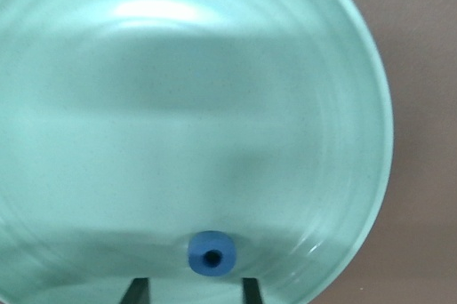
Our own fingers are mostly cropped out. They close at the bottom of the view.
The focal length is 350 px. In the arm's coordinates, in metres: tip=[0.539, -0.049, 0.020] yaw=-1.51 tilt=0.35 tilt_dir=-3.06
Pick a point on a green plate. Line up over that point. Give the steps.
Green plate: at (131, 100)
Where the gripper would land: (195, 272)
Error right in the picture ≈ -0.025 m
Error up in the picture ≈ 0.089 m
Picture right, in the arm's axes = (cos(yaw), sin(yaw)) = (cos(-1.51), sin(-1.51)) = (0.061, -0.998)
Picture up, in the arm's axes = (-sin(yaw), cos(yaw)) = (0.998, 0.061)
Move = error right * picture right + error up * picture up = -0.025 * (0.061, -0.998) + 0.089 * (0.998, 0.061) = (0.087, 0.030) m
Target = tip + move = (0.539, -0.049) + (0.087, 0.030) = (0.626, -0.019) m
Length of the move = sqrt(0.087^2 + 0.030^2) = 0.092 m
Lined up already (within 0.02 m)? 0.092 >= 0.02, so no
